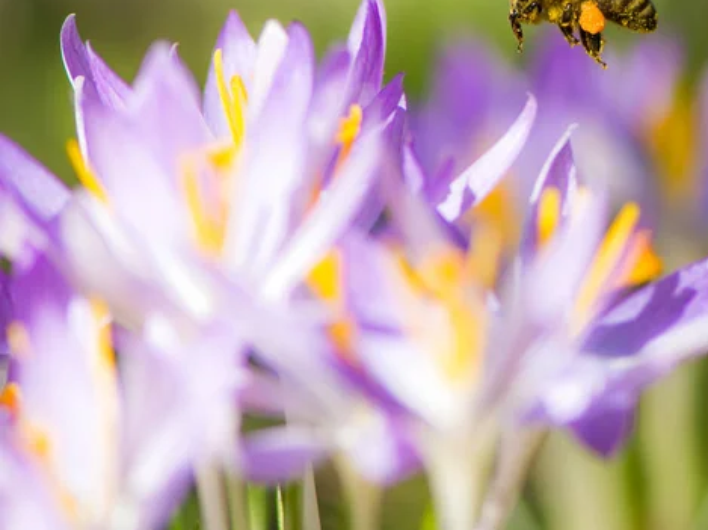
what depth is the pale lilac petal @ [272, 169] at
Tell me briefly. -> 19.1 cm or so.
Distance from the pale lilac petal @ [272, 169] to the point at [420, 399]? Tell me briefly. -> About 2.4 cm, straight-line.
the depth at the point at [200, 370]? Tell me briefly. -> That's 17.2 cm.
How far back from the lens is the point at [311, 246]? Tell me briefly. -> 18.7 cm, roughly.
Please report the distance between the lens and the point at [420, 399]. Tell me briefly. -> The depth is 18.5 cm.
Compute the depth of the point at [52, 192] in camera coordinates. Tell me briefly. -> Estimated at 20.5 cm.
